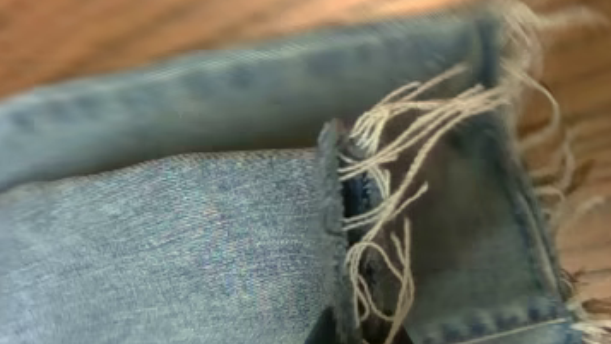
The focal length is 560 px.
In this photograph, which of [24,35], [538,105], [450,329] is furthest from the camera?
[24,35]

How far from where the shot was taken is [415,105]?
0.528ft

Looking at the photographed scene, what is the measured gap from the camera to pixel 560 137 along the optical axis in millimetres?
153

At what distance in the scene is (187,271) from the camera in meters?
0.197

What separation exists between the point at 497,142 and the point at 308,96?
59mm

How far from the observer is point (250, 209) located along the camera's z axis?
0.182 m

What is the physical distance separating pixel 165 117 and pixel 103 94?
0.078ft

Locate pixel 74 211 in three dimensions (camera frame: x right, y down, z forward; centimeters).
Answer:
(-8.2, 1.4, 20.8)

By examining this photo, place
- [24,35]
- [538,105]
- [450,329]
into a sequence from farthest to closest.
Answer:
[24,35] → [450,329] → [538,105]

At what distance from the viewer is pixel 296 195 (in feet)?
0.578

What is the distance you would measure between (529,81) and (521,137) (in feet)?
0.056

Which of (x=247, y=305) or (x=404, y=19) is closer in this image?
(x=404, y=19)

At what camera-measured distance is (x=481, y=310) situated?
0.170m

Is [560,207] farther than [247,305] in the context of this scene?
No

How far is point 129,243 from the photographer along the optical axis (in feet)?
0.665

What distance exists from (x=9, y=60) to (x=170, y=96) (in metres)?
0.064

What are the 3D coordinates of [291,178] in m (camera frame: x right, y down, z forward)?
(-0.004, 0.002, 0.176)

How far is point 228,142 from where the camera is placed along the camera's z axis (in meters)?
0.188

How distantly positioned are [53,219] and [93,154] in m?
0.028

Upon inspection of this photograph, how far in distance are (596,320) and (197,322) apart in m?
0.133

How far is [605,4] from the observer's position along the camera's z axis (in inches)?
5.39

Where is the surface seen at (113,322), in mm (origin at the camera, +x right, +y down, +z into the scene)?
(-70, 55, 215)

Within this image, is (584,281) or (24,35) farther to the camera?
(24,35)
